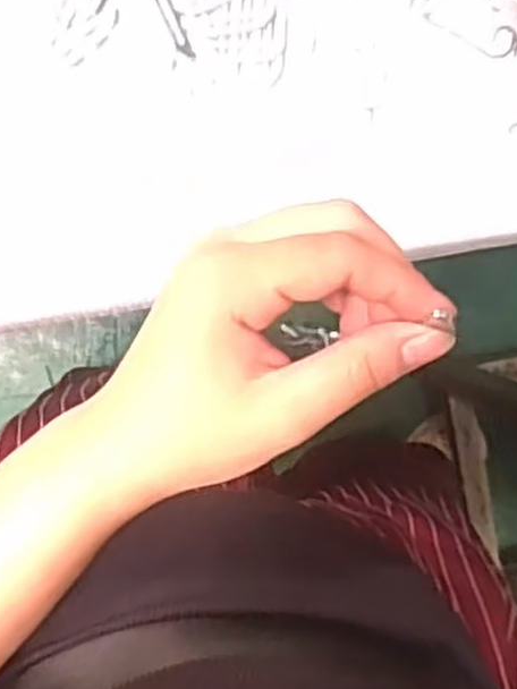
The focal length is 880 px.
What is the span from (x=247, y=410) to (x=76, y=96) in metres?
0.217

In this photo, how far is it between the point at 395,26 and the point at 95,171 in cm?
15.2

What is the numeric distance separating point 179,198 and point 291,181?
0.053m

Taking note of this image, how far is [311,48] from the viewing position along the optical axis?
1.363 feet

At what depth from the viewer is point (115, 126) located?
406mm

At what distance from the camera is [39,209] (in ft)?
1.329

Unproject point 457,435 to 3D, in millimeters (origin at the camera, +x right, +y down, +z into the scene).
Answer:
(239, 112, 1120)

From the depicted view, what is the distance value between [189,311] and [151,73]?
7.58 inches

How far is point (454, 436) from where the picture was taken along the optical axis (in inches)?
44.18

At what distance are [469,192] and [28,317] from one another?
21.3 cm

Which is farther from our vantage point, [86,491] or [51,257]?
[51,257]

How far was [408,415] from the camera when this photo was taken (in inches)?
49.80

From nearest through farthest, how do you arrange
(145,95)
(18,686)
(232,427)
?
(232,427) < (18,686) < (145,95)

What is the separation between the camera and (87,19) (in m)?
0.398

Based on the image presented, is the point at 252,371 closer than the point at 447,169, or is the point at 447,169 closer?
the point at 252,371

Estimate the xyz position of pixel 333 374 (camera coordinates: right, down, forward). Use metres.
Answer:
(0.021, 0.009, 0.253)

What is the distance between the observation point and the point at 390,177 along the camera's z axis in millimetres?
425

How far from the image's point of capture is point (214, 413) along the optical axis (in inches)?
9.81

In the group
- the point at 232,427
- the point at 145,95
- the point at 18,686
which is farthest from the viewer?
the point at 145,95

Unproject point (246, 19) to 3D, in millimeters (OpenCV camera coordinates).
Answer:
(-7, -148, 409)

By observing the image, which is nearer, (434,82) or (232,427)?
(232,427)

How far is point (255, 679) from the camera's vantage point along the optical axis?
25.8cm

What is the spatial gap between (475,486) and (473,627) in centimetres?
71.7
